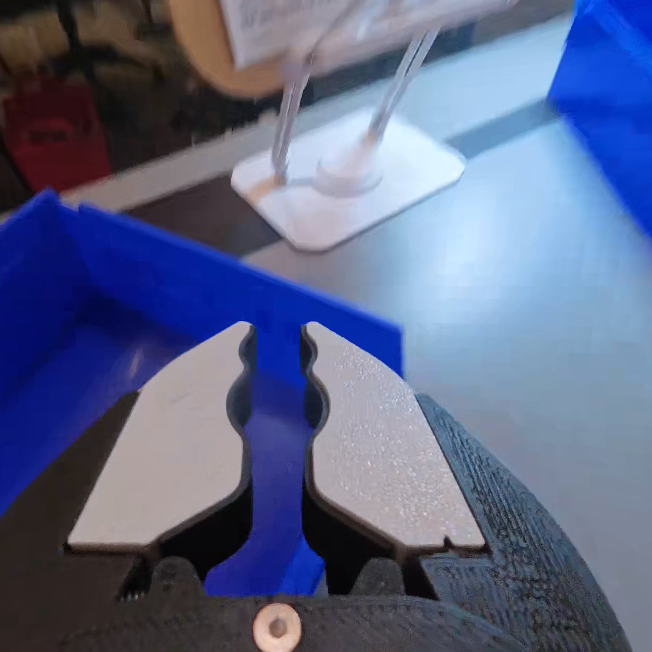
The depth of the surface at x=534, y=318 is 36.7 cm.
In the comparison between the surface at x=268, y=279 and the surface at x=630, y=305, the closer to the camera is the surface at x=268, y=279.
Of the surface at x=88, y=24 and the surface at x=496, y=429, the camera is farther from the surface at x=88, y=24.
